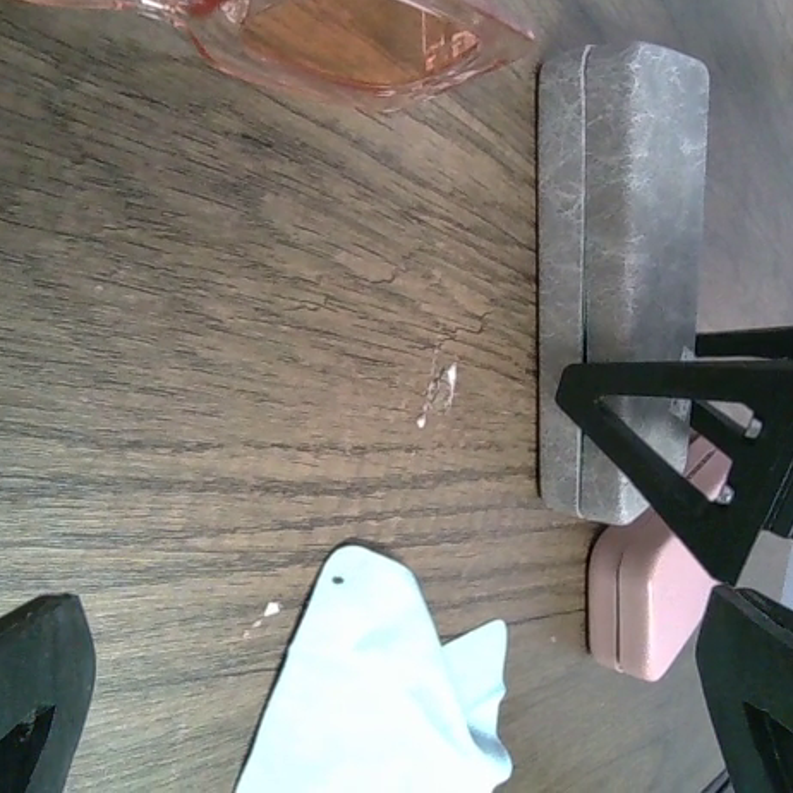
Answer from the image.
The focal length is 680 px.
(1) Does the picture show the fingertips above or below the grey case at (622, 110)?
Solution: Below.
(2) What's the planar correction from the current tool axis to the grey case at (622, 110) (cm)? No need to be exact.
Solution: Right by 7 cm, up by 6 cm.
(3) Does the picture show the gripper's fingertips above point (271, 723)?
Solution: Yes.
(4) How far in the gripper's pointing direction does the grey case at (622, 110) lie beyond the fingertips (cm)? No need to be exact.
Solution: 15 cm.
